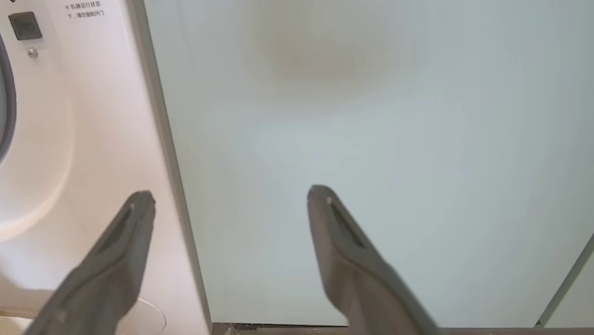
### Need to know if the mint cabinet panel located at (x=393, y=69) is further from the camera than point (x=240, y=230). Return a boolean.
False

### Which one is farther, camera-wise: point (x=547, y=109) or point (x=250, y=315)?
Point (x=250, y=315)

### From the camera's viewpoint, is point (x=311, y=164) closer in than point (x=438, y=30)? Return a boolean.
False

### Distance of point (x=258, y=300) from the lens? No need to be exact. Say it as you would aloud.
Forty-seven centimetres

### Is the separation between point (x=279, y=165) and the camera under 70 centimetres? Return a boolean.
True

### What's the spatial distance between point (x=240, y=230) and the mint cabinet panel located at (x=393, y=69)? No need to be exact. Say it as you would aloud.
Twenty-two centimetres

